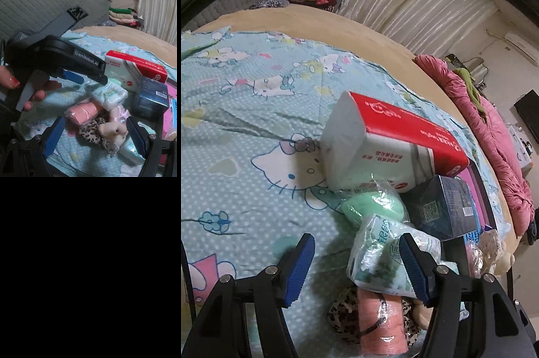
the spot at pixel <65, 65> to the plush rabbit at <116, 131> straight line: 11.6 centimeters
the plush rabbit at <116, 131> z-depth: 12.9 centimeters
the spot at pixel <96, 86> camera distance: 18.7 centimeters
